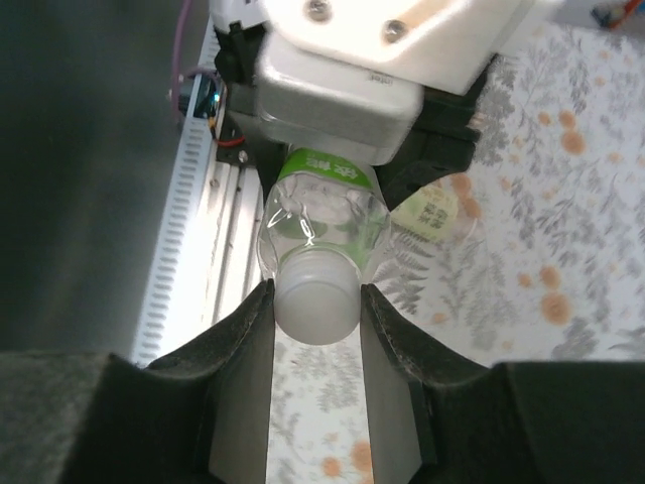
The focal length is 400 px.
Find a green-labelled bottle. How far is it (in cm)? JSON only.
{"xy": [323, 217], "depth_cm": 16.5}
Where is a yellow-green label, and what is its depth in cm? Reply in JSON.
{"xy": [433, 212], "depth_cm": 47.2}
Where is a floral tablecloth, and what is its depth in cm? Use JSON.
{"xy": [564, 252], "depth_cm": 54.2}
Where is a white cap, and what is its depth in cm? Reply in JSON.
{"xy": [315, 300], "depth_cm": 13.7}
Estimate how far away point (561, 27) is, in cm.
66.5
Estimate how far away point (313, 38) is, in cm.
9.3
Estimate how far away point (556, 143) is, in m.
0.593
